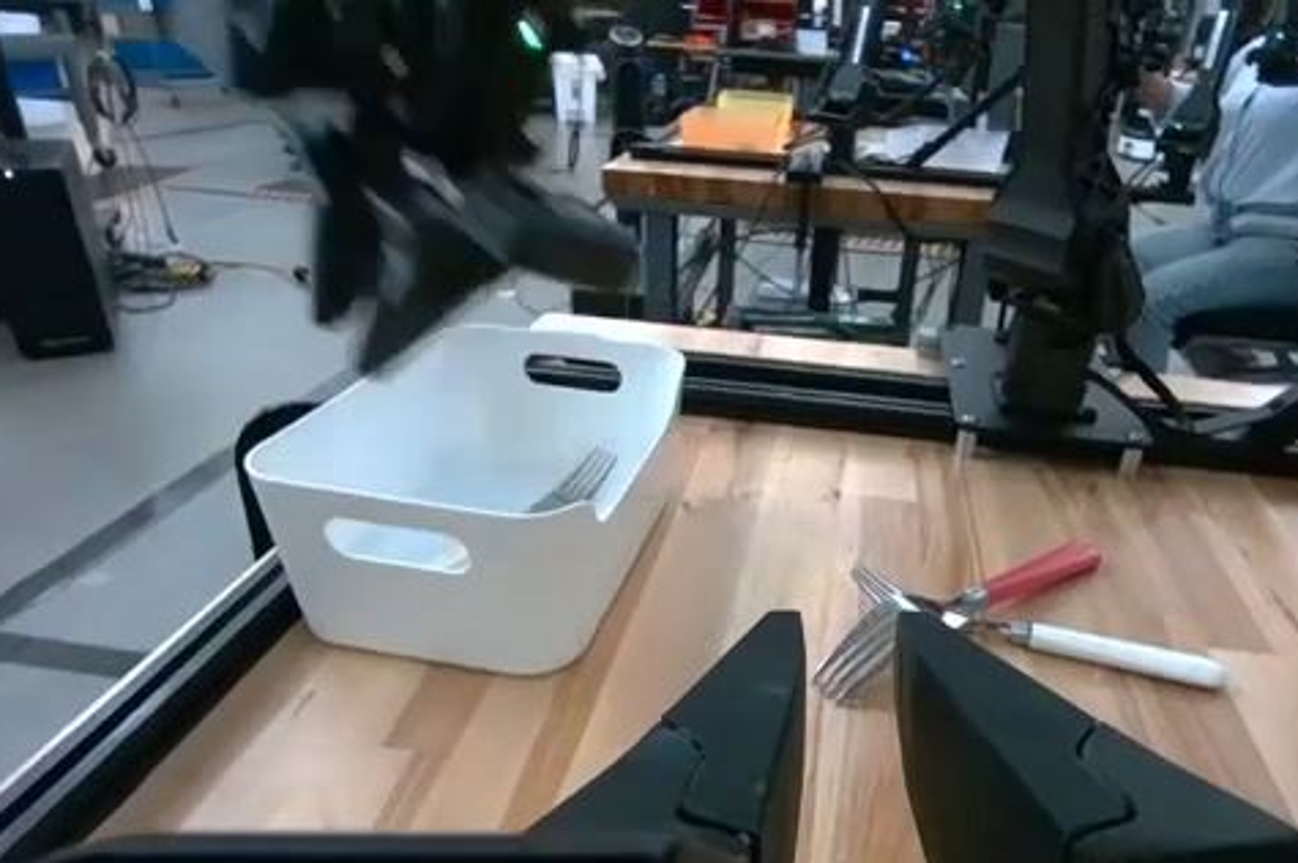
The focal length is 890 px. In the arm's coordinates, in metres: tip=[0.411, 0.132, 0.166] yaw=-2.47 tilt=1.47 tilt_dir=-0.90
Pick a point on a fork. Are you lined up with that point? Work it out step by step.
Fork: pixel (586, 479)
Where the gripper would land, going straight down: below the image
Gap right in the image ≈ -0.111 m
Gap up in the image ≈ 0.359 m
Image right, in the arm's axes = (cos(yaw), sin(yaw)) = (cos(-2.47), sin(-2.47)) = (-0.783, -0.622)
Image up, in the arm's axes = (-sin(yaw), cos(yaw)) = (0.622, -0.783)
Move = gap right * image right + gap up * image up = -0.111 * (-0.783, -0.622) + 0.359 * (0.622, -0.783) = (0.310, -0.212) m
New position = tip + move = (0.411, 0.132) + (0.310, -0.212) = (0.721, -0.080) m
Length of the move = sqrt(0.310^2 + (-0.212)^2) = 0.376 m
Lined up (within 0.02 m)? 0.376 >= 0.02, so no
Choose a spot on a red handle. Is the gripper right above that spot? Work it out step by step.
Red handle: pixel (1072, 561)
Where the gripper would land, going straight down: below the image
Gap right in the image ≈ 0.148 m
Gap up in the image ≈ 0.307 m
Image right, in the arm's axes = (cos(yaw), sin(yaw)) = (cos(-2.47), sin(-2.47)) = (-0.783, -0.622)
Image up, in the arm's axes = (-sin(yaw), cos(yaw)) = (0.622, -0.783)
Move = gap right * image right + gap up * image up = 0.148 * (-0.783, -0.622) + 0.307 * (0.622, -0.783) = (0.075, -0.332) m
New position = tip + move = (0.411, 0.132) + (0.075, -0.332) = (0.486, -0.200) m
Length of the move = sqrt(0.075^2 + (-0.332)^2) = 0.340 m
Lined up (within 0.02 m)? 0.340 >= 0.02, so no
